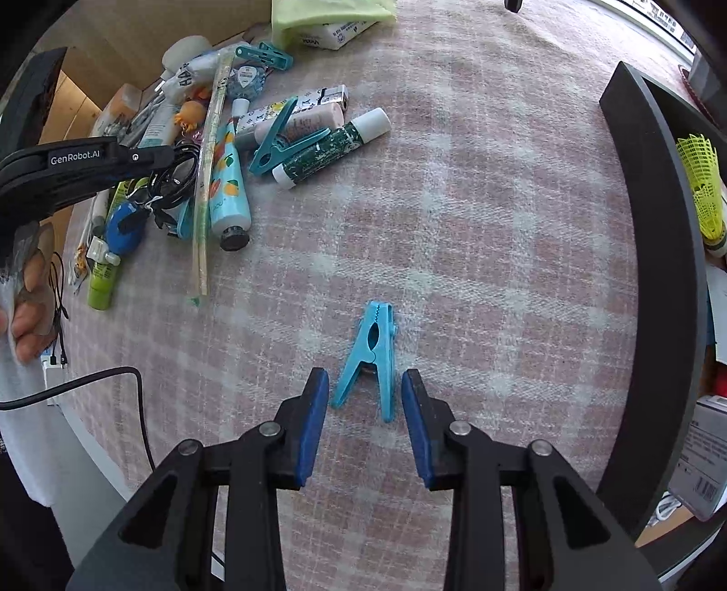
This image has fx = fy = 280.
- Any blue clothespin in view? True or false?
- true
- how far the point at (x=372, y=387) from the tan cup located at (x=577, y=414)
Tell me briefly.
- No tan cup in view, so I can't say.
